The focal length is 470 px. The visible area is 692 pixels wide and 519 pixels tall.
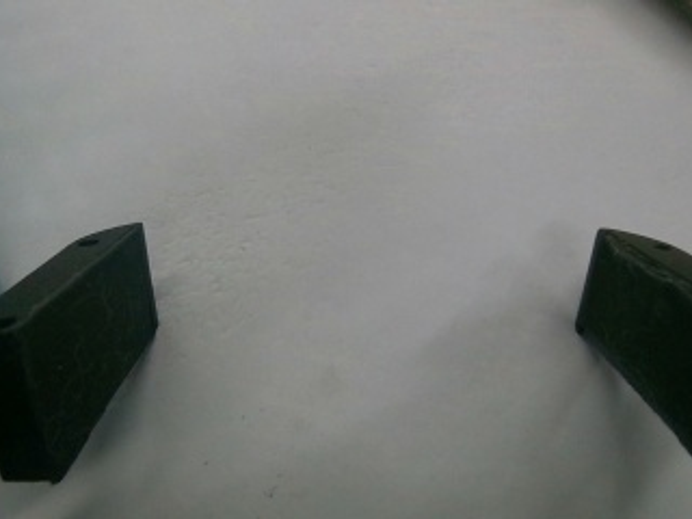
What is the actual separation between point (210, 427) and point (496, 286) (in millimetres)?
67

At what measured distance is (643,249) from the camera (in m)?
0.08

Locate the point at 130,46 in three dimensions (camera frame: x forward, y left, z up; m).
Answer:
(0.131, 0.061, 0.061)

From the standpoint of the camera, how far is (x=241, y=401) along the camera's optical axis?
9.1 centimetres

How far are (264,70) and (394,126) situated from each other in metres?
0.04

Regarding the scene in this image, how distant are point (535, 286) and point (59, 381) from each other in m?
0.09

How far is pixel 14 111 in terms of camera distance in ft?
0.39

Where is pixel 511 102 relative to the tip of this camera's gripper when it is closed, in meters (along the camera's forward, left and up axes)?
(0.017, -0.038, 0.050)

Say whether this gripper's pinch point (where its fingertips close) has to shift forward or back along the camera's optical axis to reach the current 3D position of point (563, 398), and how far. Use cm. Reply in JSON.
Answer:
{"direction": "back", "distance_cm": 1.8}

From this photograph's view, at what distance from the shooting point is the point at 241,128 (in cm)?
12.0

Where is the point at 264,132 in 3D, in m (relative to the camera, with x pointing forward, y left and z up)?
(0.120, 0.021, 0.033)

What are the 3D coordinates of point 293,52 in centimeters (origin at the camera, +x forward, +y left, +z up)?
(13.3, 1.5, 5.9)

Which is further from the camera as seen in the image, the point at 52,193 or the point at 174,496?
the point at 52,193

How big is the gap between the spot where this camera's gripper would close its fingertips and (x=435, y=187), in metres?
0.03

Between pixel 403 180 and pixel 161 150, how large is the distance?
0.200 ft

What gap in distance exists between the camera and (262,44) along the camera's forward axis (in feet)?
0.44

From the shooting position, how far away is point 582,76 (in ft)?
0.45

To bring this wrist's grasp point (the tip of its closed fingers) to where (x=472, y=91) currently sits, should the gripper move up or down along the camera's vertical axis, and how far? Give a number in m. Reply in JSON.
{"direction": "up", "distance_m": 0.053}

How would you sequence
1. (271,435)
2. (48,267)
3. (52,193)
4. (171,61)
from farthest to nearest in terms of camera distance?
(171,61)
(52,193)
(271,435)
(48,267)

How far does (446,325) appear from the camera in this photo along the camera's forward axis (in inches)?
3.95

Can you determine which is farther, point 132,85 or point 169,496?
point 132,85

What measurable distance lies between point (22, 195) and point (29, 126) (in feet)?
0.07

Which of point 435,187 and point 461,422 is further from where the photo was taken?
point 435,187

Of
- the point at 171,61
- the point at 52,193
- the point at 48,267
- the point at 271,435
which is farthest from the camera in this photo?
the point at 171,61

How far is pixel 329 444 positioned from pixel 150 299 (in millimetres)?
44

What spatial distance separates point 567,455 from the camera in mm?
90

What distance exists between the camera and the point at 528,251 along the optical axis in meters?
0.11
